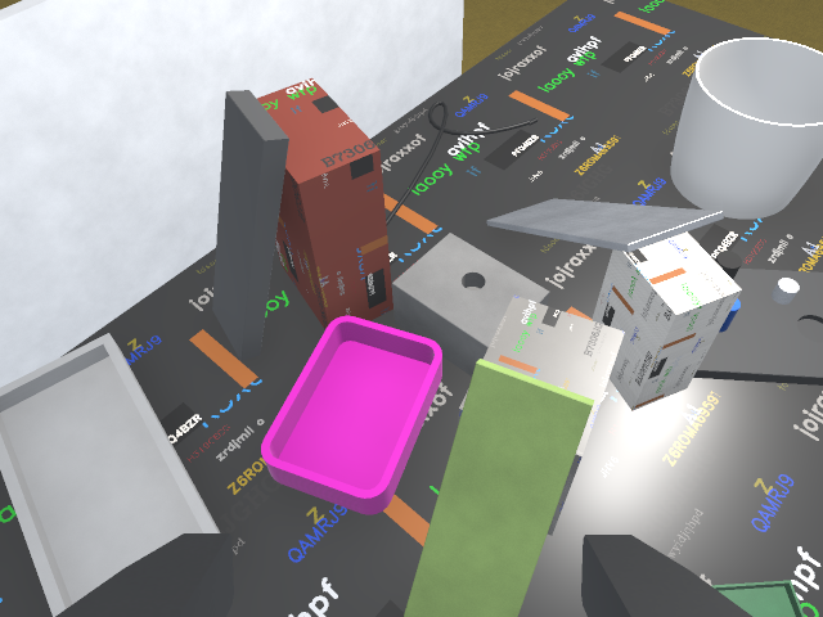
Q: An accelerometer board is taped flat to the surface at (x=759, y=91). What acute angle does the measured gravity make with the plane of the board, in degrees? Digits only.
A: 4
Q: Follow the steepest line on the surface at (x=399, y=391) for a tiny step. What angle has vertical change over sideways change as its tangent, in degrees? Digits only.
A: 0
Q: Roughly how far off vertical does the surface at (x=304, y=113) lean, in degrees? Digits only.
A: 90
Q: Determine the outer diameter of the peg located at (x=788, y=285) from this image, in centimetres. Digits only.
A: 1.7
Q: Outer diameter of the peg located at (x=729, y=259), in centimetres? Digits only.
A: 2.1
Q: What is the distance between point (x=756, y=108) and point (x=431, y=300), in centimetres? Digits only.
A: 43.2
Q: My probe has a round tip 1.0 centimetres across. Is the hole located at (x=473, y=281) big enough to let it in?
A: Yes.
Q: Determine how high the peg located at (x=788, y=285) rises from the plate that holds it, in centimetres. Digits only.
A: 1.6
